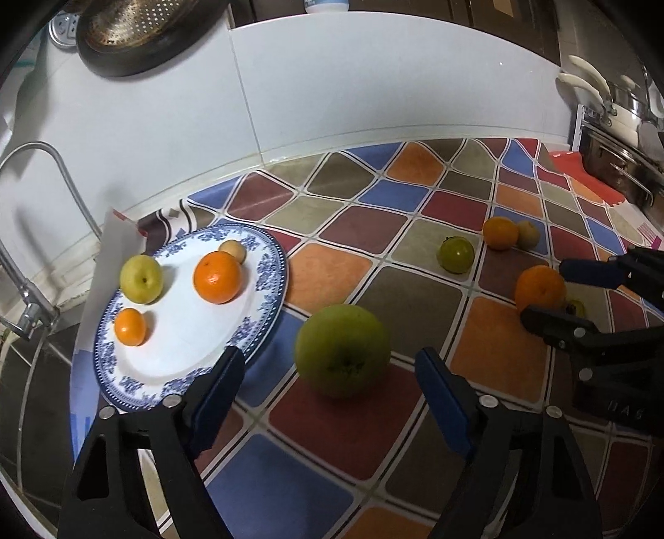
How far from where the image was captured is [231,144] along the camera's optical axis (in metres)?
0.279

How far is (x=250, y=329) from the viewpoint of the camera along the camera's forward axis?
162 millimetres

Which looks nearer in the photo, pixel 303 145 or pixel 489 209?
pixel 489 209

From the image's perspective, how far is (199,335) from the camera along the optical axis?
17.5 centimetres

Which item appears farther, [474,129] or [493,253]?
[474,129]

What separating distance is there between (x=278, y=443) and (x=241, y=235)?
0.655ft

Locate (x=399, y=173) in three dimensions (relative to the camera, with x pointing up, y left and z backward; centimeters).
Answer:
(14.6, -9.5, -31.1)

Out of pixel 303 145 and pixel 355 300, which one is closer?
pixel 355 300

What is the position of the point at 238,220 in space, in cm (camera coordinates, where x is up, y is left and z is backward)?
(7.6, 11.2, -29.7)

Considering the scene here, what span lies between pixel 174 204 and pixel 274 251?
0.184 m

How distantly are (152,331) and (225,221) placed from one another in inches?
6.70

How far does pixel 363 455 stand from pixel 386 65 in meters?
0.403

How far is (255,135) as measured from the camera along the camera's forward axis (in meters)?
0.281

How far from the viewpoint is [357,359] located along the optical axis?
0.366 ft

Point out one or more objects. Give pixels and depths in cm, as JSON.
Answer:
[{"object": "yellow-green fruit", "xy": [140, 279], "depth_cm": 19.0}, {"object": "big green apple", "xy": [342, 350], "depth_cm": 11.0}, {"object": "blue-patterned plate", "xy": [265, 319], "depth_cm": 16.5}]

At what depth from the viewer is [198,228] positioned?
0.304 metres

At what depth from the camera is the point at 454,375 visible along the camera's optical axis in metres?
0.082

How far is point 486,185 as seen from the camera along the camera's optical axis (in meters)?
0.279
